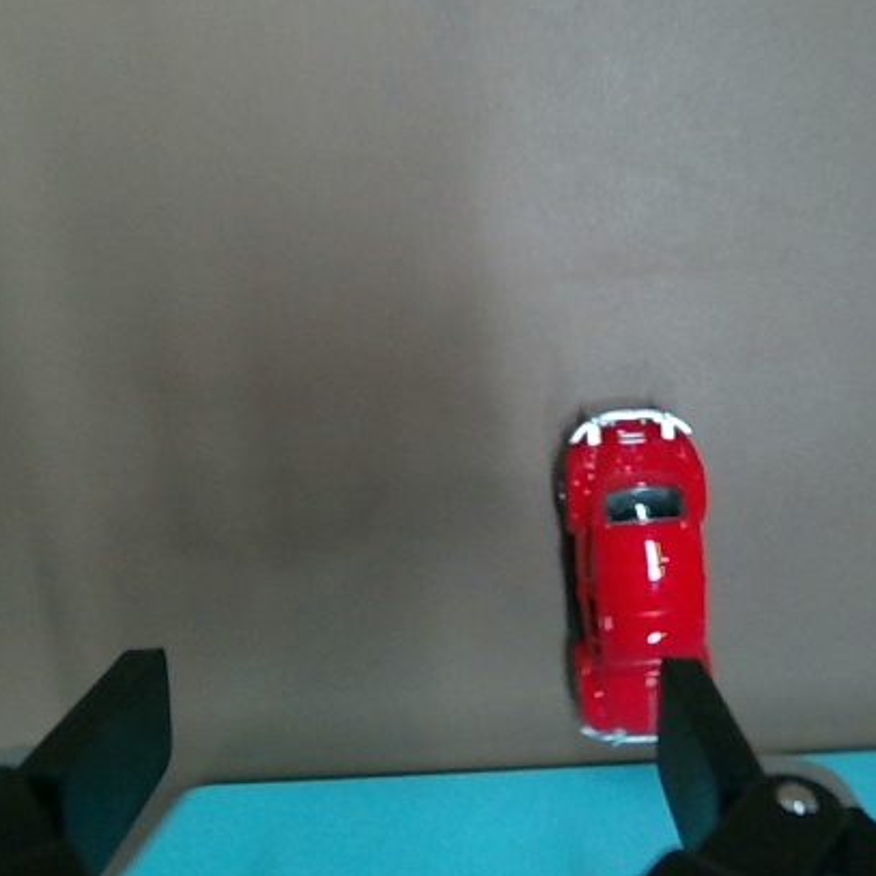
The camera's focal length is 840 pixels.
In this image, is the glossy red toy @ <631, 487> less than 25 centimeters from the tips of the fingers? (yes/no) yes
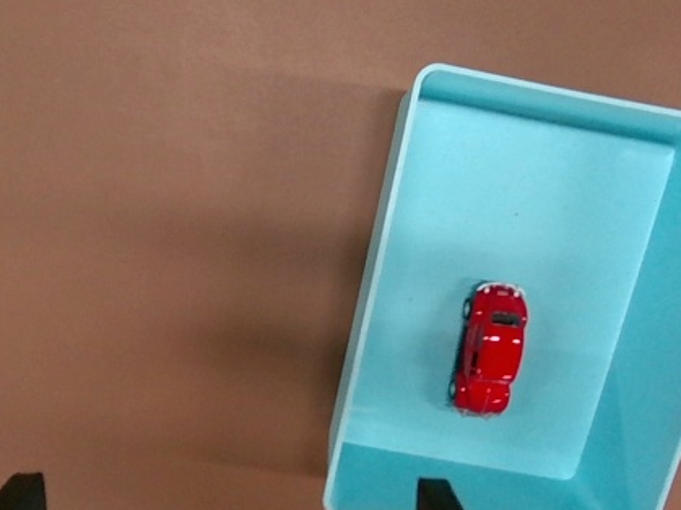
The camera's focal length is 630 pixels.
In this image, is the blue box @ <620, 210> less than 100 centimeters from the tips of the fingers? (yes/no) yes
